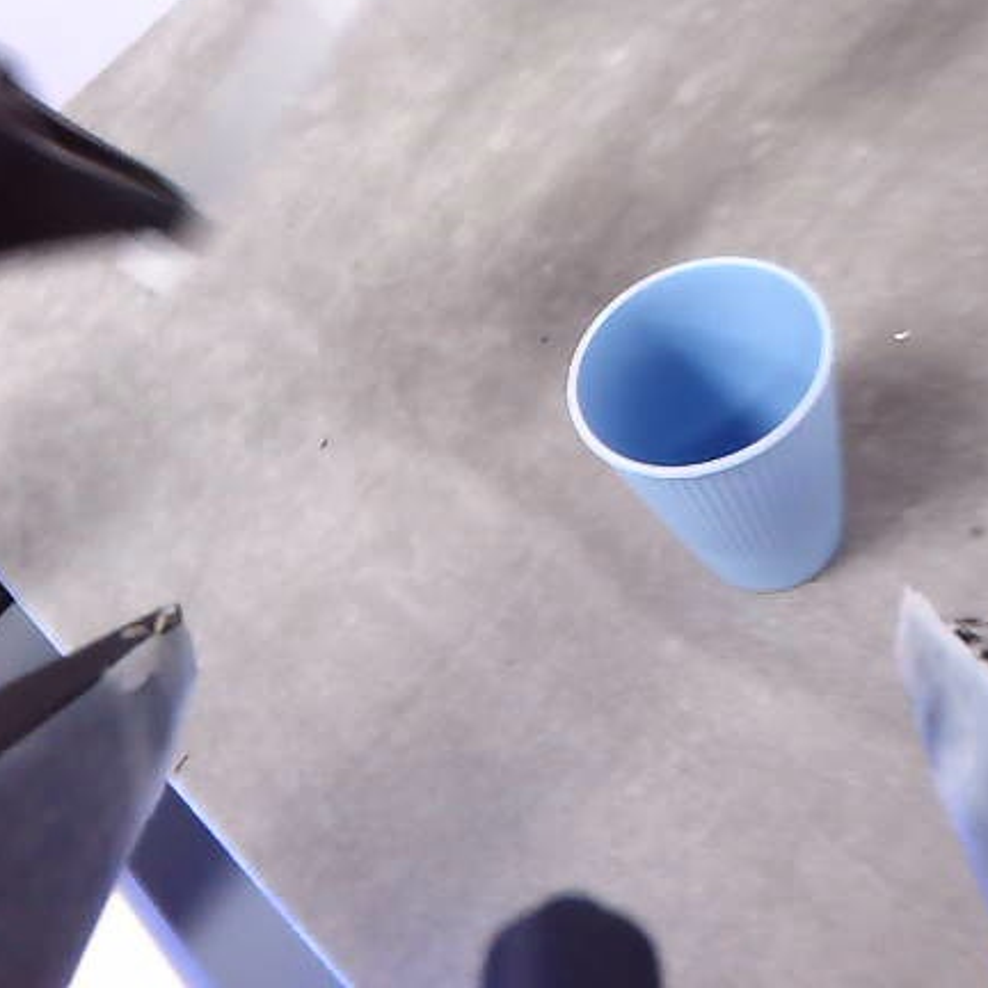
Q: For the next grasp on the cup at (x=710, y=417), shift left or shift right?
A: From what I can see, right.
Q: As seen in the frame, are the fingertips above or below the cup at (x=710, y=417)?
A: In the frame, the fingertips are below the cup at (x=710, y=417).
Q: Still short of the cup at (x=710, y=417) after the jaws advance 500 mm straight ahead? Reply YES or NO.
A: NO
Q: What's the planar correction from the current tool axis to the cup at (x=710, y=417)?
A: The gripper should go 58 mm to the right and 58 mm down.
